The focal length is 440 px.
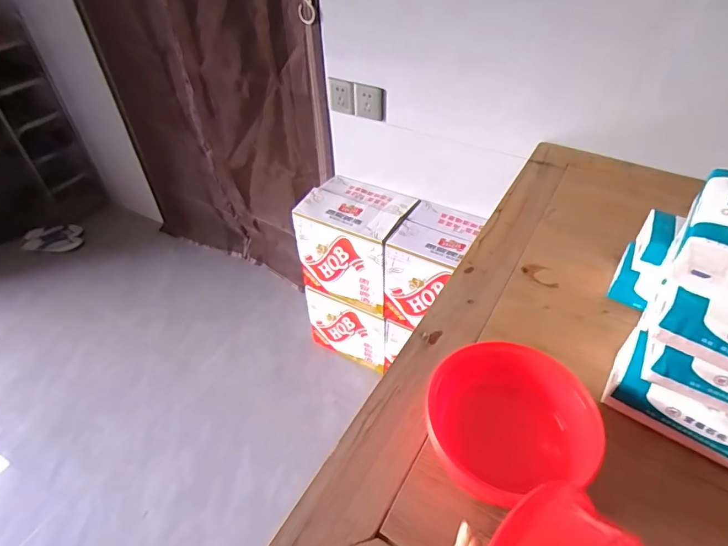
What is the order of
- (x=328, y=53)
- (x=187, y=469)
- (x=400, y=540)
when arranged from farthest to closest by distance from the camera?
(x=187, y=469) > (x=328, y=53) > (x=400, y=540)

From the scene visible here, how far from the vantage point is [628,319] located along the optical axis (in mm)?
607

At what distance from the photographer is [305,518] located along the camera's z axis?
0.426 meters

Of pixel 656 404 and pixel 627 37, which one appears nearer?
pixel 656 404

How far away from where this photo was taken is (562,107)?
101.5 cm

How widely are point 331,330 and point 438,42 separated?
0.956 m

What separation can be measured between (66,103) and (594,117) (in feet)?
7.807

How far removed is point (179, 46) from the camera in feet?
4.729

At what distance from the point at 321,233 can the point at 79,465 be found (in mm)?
1022

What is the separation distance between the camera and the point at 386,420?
50.0 cm

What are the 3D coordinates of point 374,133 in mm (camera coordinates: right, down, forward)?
(32, -402, 1251)

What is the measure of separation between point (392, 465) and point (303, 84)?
1.117 metres

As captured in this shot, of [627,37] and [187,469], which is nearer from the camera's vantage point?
[627,37]

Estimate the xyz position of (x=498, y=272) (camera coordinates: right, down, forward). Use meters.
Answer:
(0.210, -0.001, 0.671)

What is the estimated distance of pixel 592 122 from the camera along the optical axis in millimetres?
988

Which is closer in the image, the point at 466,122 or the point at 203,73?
the point at 466,122

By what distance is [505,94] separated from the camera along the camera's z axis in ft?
3.506

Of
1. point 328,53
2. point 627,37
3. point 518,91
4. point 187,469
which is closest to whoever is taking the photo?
point 627,37

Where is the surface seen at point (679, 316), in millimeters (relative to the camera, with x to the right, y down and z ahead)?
(296, 41, 397)

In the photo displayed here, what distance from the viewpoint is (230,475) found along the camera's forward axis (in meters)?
1.345

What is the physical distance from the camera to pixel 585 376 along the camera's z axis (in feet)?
1.798

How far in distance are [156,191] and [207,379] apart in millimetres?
1088

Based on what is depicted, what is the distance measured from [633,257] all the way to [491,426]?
0.334 m
